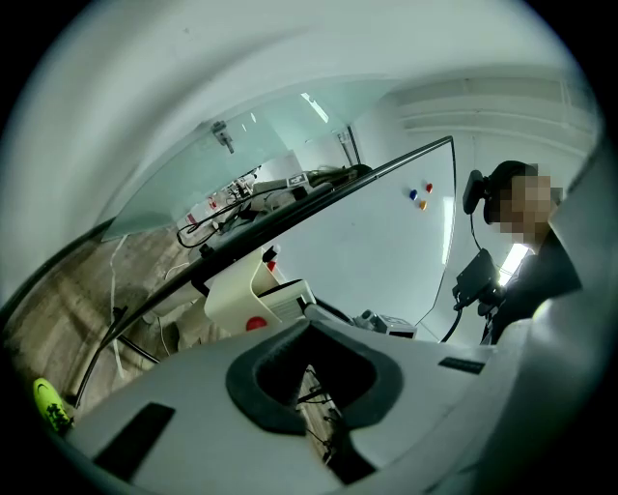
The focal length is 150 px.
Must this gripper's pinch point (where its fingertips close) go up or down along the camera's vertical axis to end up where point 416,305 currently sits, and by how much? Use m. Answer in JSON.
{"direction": "down", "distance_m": 0.272}

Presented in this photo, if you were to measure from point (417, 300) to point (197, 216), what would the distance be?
2086mm

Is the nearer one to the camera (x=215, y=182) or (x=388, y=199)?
(x=388, y=199)

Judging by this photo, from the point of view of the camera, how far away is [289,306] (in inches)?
8.30

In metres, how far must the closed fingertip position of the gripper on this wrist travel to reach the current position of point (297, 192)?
0.202

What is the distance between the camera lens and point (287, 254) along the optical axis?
28.5cm

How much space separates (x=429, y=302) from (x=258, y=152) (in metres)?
1.665

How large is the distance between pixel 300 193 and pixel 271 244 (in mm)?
105

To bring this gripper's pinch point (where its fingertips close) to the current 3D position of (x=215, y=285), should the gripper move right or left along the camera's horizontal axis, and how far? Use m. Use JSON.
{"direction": "left", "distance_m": 0.159}

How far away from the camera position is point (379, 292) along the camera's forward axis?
0.459m

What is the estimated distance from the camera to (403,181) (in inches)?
12.50

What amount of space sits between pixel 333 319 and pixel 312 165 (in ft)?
11.630

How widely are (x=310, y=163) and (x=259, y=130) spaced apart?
2.652 m

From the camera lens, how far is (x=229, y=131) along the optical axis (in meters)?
0.604

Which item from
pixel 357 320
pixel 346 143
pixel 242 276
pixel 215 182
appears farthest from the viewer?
pixel 346 143

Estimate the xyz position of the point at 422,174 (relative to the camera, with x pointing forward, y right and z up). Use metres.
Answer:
(0.334, 0.328, 0.212)

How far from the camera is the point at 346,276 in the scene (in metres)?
0.364

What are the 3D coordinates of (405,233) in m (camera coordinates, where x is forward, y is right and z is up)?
(0.392, 0.289, 0.043)

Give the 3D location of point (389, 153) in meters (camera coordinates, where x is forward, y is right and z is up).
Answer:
(1.715, 1.148, 1.349)

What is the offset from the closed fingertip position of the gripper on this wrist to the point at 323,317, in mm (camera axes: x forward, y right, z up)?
(91, 14, -49)

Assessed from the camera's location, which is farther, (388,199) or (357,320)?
(388,199)

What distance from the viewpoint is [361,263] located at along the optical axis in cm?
36.7

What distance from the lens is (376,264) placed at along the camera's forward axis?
0.392 meters

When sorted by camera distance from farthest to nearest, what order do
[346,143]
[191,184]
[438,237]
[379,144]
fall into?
[346,143] → [379,144] → [191,184] → [438,237]

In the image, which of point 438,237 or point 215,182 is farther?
point 215,182

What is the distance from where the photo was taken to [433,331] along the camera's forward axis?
0.932 meters

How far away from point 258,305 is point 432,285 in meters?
0.929
